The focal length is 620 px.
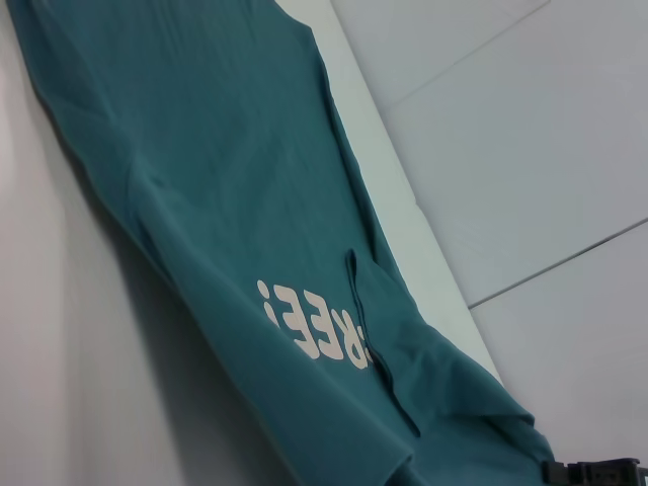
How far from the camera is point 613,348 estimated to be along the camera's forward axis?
2.750ft

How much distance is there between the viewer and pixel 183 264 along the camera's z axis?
0.943 ft

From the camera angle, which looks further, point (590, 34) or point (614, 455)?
point (590, 34)

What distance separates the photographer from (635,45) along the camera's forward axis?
908 mm

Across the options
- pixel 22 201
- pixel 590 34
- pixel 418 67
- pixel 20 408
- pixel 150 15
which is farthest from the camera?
pixel 418 67

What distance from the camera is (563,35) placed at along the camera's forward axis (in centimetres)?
96.5

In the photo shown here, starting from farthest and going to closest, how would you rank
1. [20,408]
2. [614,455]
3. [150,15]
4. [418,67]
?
[418,67] → [614,455] → [150,15] → [20,408]

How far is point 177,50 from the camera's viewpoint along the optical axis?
0.468 meters

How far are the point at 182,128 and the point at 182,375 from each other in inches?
7.40

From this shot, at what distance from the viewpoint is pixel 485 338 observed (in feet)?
3.030

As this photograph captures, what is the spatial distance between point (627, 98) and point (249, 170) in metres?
0.672

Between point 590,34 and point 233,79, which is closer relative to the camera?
point 233,79

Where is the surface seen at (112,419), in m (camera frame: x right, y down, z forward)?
(-0.080, 0.068, 0.245)

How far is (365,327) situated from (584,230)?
51.0 centimetres

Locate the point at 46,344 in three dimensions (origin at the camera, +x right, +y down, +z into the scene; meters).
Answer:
(-0.102, 0.037, 0.235)

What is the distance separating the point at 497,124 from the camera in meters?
0.986

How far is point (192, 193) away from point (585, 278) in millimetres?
671

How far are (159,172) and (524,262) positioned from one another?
2.259ft

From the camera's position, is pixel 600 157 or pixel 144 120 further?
pixel 600 157

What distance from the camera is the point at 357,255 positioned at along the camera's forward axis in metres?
0.587

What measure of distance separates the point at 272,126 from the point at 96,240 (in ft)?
1.016

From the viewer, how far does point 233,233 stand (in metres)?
0.403

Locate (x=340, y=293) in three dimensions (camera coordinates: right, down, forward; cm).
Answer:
(2.0, 3.9, 51.4)
